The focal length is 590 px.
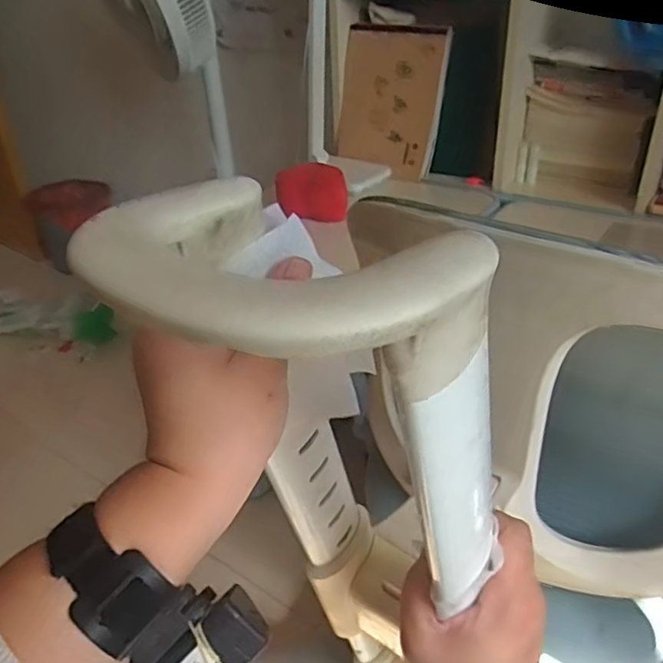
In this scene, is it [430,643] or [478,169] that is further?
[478,169]

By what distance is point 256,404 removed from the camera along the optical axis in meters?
0.27

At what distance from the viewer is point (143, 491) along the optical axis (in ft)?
0.84

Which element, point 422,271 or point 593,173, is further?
point 593,173

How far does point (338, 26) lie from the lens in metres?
1.08

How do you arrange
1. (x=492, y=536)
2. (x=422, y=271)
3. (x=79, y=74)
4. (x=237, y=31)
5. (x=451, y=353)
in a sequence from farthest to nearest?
(x=79, y=74), (x=237, y=31), (x=492, y=536), (x=451, y=353), (x=422, y=271)

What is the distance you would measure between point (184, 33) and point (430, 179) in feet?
1.70

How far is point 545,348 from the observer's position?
0.40 meters

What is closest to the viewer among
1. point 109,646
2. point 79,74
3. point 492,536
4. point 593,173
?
point 109,646

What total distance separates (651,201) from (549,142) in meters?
0.21

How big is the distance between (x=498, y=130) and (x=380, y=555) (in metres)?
0.78

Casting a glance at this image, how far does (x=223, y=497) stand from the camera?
0.873 ft

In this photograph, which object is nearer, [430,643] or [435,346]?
[435,346]

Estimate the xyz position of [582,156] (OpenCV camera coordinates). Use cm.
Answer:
(43.3, -30.1, 102.1)

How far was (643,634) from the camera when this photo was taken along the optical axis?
56.7cm

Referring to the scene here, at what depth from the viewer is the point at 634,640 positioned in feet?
1.86

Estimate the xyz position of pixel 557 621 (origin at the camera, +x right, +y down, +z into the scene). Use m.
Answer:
(0.221, 0.284, 0.580)

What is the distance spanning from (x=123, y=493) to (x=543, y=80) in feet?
3.28

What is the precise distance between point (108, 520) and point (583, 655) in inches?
20.85

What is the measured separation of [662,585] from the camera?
534mm

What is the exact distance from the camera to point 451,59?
1066 millimetres

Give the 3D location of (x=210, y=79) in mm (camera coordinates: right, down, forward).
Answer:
(-250, -521, 1226)

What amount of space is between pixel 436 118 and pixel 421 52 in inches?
4.58
